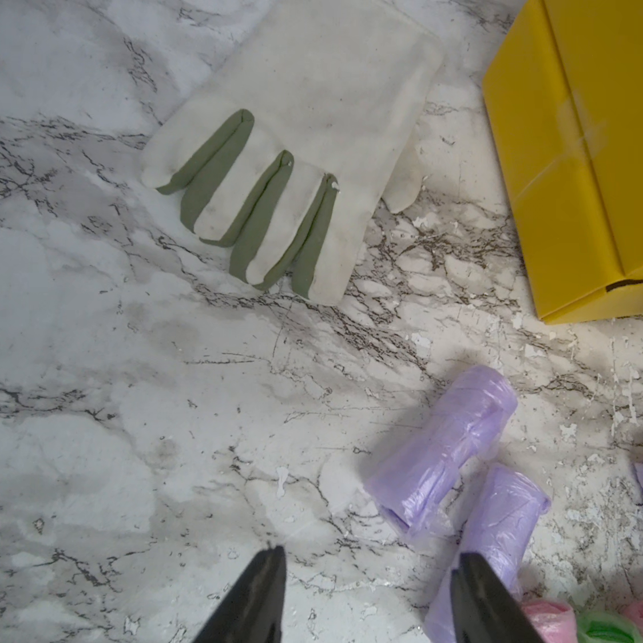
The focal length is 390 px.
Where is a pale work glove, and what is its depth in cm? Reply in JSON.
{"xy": [303, 117], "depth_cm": 27.1}
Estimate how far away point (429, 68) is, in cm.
30.3
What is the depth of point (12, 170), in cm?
22.1
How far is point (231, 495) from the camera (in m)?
0.212
